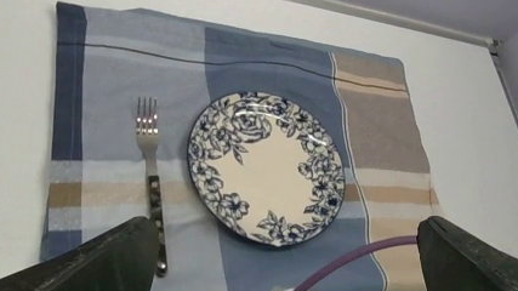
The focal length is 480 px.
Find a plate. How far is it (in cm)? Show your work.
Position in the image: (263, 163)
Edge pixels: (206, 108), (326, 227)
Size in pixels = √((326 − 206)² + (227 − 108)²) = 169 px
Actual size ≈ 21.4 cm
Distance = focal length × actual size ÷ size in pixels = 480 × 21.4 ÷ 169 = 60.8 cm
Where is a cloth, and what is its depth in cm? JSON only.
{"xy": [118, 57], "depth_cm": 58.1}
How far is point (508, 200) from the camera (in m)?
0.821
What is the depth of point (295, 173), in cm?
63.1
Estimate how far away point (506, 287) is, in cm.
8.7
